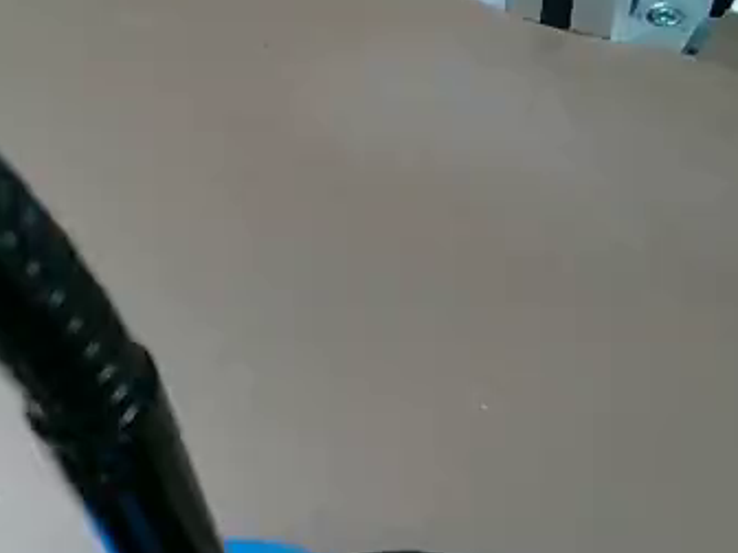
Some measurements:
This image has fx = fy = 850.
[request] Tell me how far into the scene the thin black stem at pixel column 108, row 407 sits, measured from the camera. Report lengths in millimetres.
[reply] 65
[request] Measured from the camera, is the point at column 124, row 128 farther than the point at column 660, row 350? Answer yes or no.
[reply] yes
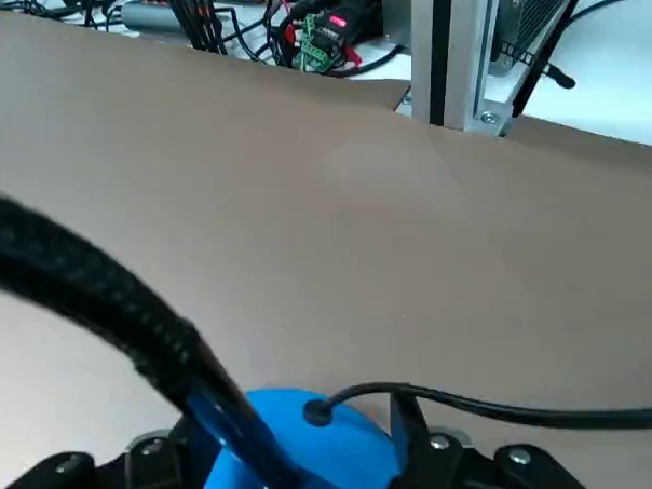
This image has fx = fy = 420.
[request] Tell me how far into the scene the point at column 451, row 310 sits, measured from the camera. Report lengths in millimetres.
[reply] 215
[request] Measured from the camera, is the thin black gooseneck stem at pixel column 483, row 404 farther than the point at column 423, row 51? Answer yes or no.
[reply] no
